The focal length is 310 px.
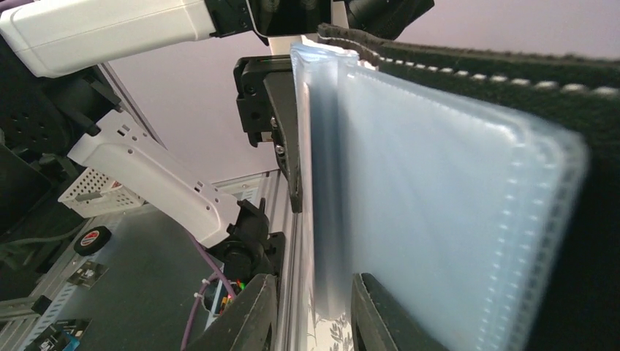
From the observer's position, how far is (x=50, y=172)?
2.087 meters

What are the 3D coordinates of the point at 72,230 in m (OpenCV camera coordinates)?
(-1.131, 0.248, 1.471)

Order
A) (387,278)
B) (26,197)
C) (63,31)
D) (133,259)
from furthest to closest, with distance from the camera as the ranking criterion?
(26,197)
(133,259)
(63,31)
(387,278)

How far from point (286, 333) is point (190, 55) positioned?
1.693ft

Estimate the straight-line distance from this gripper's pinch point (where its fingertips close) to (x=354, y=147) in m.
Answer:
0.046

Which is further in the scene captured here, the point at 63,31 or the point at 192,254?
the point at 192,254

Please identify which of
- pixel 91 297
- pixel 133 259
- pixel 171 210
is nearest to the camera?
pixel 171 210

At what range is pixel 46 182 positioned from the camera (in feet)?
6.297

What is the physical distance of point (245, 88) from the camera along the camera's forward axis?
0.636 feet

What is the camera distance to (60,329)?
560 millimetres

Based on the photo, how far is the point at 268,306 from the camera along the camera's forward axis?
0.291 ft

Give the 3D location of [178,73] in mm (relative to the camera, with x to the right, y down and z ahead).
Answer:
(-262, -207, 617)

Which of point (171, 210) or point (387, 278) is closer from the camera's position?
point (387, 278)

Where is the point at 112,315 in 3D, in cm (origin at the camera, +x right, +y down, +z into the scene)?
(-35.9, 24.7, 55.9)

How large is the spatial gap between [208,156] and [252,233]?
37.7cm

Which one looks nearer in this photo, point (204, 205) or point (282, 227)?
point (204, 205)

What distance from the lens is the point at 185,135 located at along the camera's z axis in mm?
707

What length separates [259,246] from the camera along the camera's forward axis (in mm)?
438

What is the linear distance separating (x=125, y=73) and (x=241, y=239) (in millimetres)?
450

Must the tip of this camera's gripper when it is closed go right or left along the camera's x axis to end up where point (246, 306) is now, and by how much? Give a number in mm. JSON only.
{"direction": "left", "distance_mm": 17}

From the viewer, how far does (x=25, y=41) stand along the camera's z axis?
0.260m

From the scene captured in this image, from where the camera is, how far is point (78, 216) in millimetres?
877

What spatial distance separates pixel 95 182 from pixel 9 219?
1.353 metres

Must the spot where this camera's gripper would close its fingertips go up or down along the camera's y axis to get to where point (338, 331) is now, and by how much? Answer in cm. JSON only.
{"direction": "down", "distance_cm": 17.5}

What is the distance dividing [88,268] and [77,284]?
0.039m

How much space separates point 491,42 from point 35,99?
2.193ft

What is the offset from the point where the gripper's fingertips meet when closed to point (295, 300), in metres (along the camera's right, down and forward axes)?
(-0.027, 0.155, 0.387)
